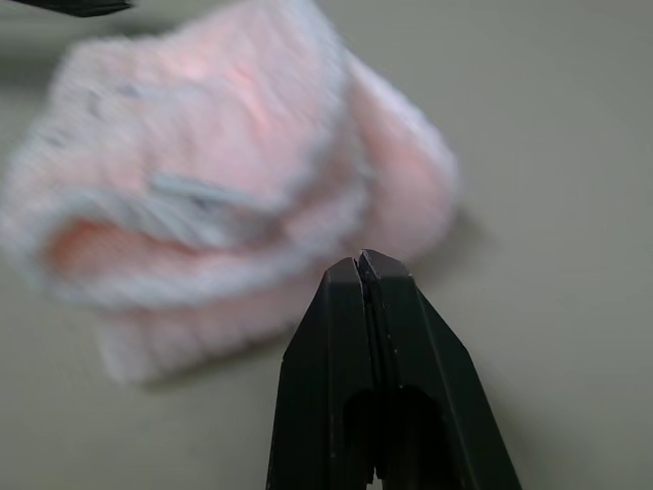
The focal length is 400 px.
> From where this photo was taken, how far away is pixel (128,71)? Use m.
0.170 metres
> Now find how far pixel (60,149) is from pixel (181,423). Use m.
0.083 metres
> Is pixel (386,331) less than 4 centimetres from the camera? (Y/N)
N
